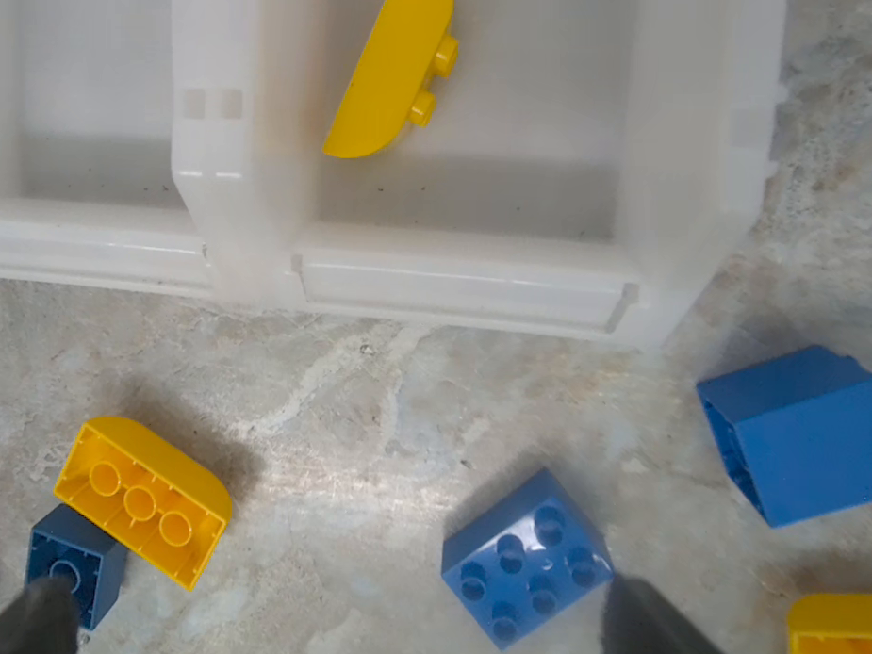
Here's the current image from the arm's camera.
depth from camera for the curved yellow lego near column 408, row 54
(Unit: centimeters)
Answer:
about 18.2 cm
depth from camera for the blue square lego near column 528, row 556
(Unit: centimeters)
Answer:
about 21.2 cm
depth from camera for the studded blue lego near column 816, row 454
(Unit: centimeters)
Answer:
about 17.8 cm
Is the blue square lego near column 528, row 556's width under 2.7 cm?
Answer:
nope
